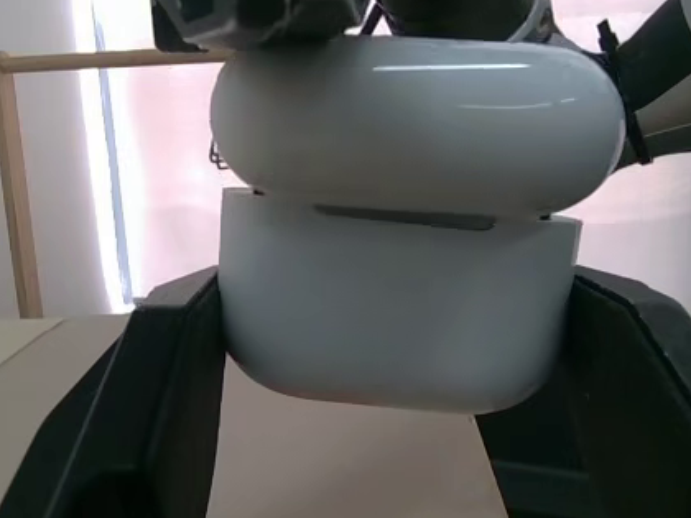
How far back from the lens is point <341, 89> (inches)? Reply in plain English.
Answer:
It's about 2.9 in away.
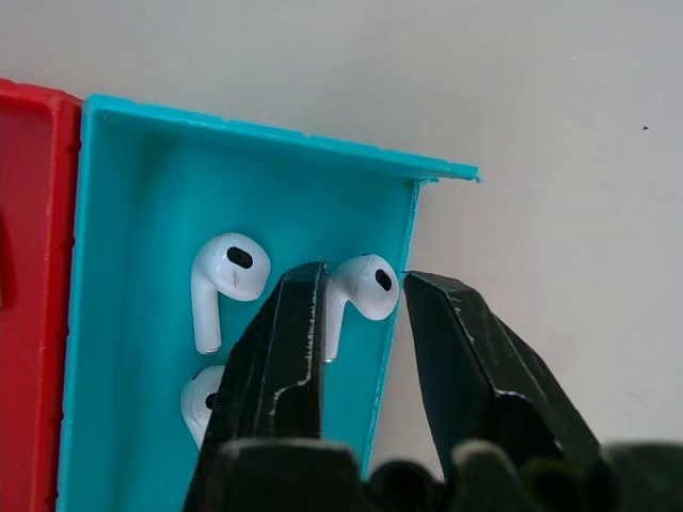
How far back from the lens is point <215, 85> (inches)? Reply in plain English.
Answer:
It's about 3.9 in away.
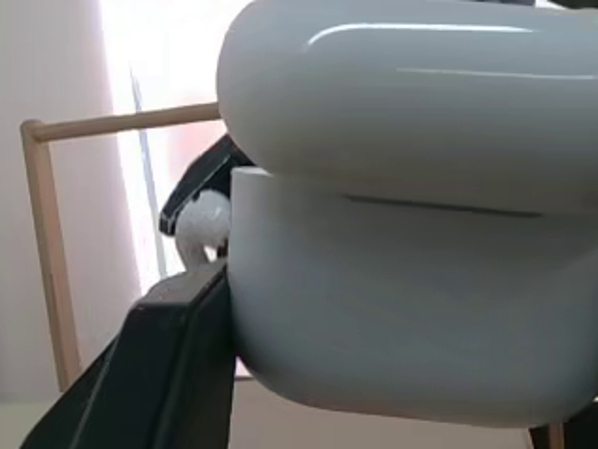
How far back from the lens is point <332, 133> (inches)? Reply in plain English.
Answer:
It's about 3.0 in away.
